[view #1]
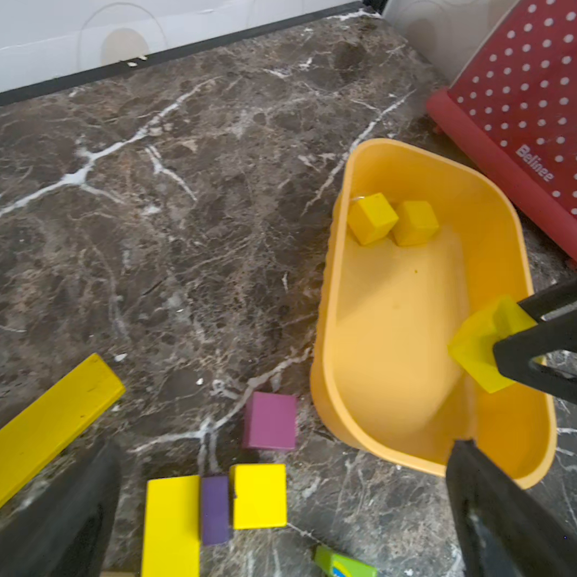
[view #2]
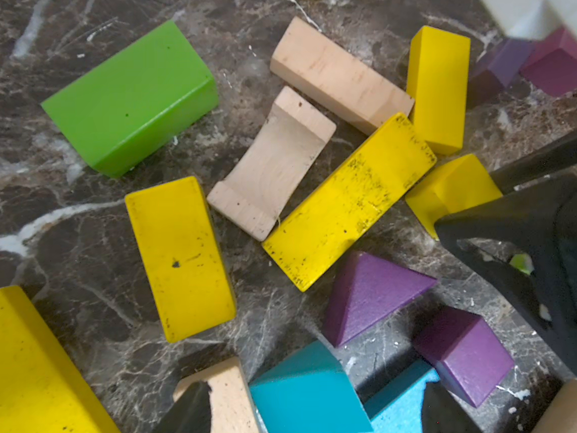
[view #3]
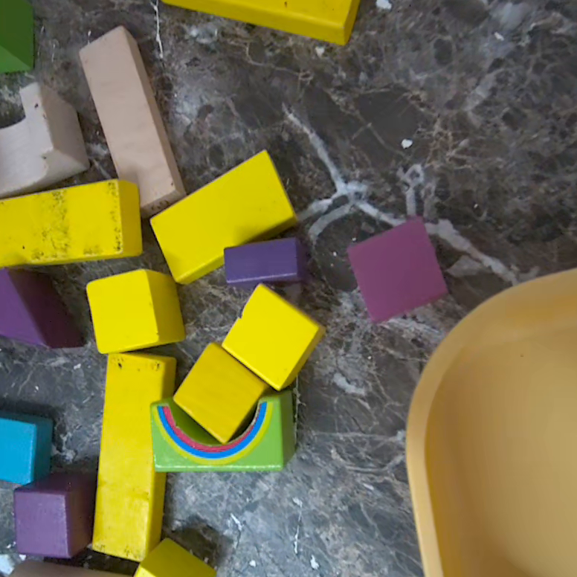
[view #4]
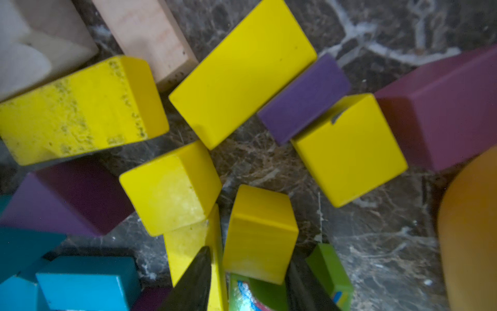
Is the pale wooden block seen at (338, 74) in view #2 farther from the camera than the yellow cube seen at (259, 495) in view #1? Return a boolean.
False

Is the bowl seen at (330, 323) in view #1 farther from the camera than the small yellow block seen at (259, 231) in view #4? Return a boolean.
True

